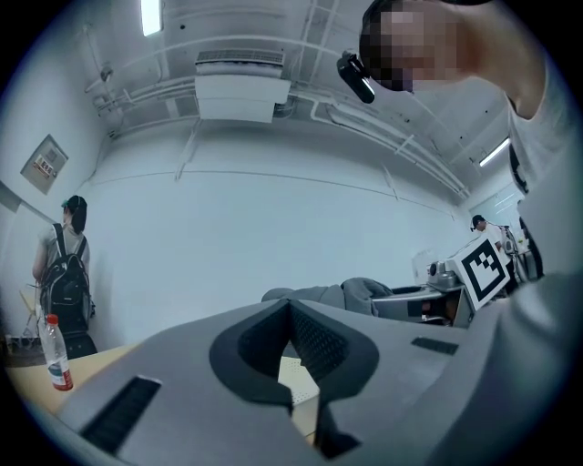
(1) What's the distance to the surface at (223, 141) from the camera position?
Options: 11.7 feet | 7.3 feet | 18.7 feet | 4.6 feet
Solution: 4.6 feet
(2) Which is further into the scene, the surface at (400, 223) or the surface at (331, 110)?
Options: the surface at (400, 223) | the surface at (331, 110)
Solution: the surface at (400, 223)
(3) depth of the surface at (288, 259)
Options: 5.4 feet | 3.4 feet | 8.4 feet
Solution: 3.4 feet
(4) Is the surface at (227, 149) at less than 7 feet from the camera?
Options: Yes | No
Solution: Yes
(5) Report the depth value at the surface at (207, 116).
Options: 1.6 feet | 3.9 feet | 2.5 feet
Solution: 3.9 feet
(6) I'd like the distance from the camera to the surface at (366, 258).
Options: 3.9 feet | 1.6 feet | 2.5 feet
Solution: 3.9 feet
(7) Between the surface at (288, 259) and the surface at (366, 258), what's the distance?
Options: 2.5 feet | 1.2 feet
Solution: 2.5 feet
